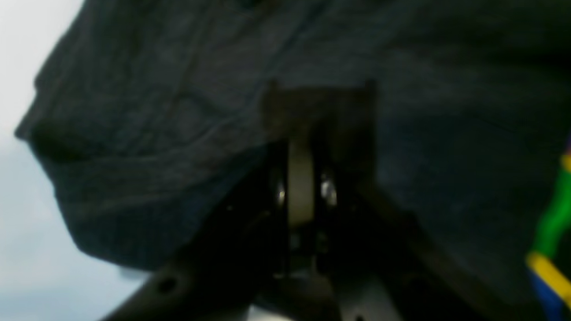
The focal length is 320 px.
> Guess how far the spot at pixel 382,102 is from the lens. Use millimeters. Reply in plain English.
126mm from the camera.
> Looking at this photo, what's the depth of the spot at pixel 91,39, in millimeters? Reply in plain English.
It's about 109mm away.
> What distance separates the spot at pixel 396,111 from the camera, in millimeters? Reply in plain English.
The depth is 127mm.
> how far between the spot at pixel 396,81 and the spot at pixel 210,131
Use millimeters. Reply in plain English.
Roughly 74mm in a straight line.
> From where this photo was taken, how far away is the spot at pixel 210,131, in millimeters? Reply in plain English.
Its depth is about 116mm.
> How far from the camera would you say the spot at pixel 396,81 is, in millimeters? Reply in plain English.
Its depth is about 125mm.
